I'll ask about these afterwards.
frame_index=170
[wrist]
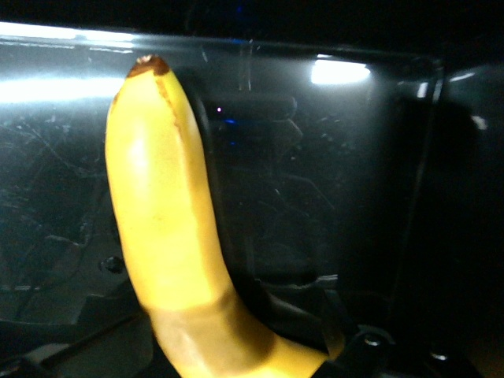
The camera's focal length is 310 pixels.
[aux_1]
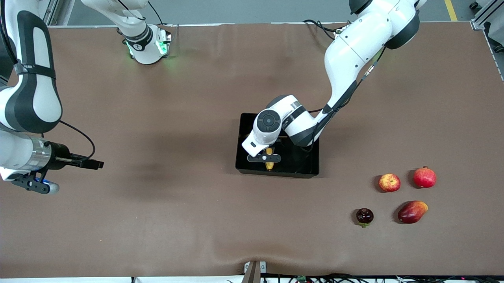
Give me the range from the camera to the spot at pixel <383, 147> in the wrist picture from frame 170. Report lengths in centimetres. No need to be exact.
~15 cm
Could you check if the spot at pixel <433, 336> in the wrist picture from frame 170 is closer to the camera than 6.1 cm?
no
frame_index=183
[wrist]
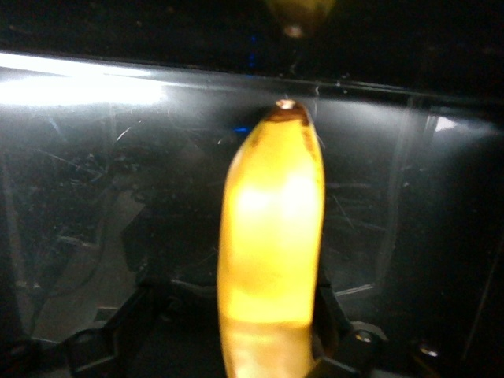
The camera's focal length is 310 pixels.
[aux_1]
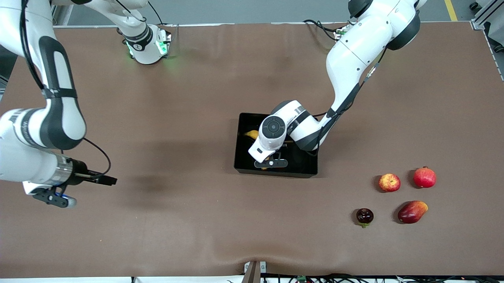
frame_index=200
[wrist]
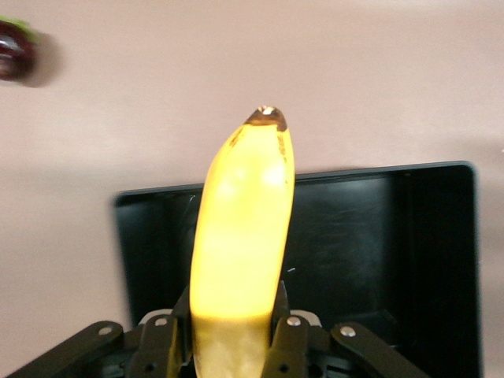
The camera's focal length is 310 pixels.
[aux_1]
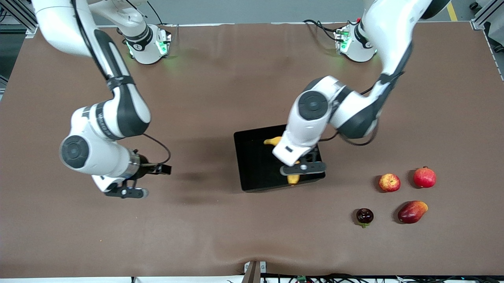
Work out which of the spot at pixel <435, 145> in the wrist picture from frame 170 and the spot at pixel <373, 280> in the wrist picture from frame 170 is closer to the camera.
the spot at pixel <435, 145> in the wrist picture from frame 170
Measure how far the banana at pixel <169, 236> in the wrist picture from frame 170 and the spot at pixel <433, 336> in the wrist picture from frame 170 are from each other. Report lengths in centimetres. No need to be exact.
~14 cm
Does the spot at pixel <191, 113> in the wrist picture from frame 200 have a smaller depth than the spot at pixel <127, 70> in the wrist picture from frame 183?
no
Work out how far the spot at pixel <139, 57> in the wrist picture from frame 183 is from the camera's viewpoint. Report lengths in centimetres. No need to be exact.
~12 cm
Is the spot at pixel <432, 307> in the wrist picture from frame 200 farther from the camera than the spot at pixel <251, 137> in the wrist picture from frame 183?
yes
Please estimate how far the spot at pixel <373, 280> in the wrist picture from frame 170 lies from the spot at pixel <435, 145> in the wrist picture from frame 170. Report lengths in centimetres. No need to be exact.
~8 cm
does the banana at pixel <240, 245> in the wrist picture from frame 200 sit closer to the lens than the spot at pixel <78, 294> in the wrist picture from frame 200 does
yes
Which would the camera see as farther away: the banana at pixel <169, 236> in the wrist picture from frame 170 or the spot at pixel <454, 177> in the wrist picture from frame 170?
the spot at pixel <454, 177> in the wrist picture from frame 170
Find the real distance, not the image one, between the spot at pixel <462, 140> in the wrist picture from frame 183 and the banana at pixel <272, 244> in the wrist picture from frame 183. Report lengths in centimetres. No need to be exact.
~9 cm
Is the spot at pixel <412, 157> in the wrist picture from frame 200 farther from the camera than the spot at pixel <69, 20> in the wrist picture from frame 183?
yes
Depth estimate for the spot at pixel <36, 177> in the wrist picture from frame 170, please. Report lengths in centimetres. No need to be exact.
~14 cm
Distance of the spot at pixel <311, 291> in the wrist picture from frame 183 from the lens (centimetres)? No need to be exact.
~13 cm
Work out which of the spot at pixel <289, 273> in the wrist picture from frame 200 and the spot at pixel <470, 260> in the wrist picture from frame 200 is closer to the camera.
the spot at pixel <470, 260> in the wrist picture from frame 200
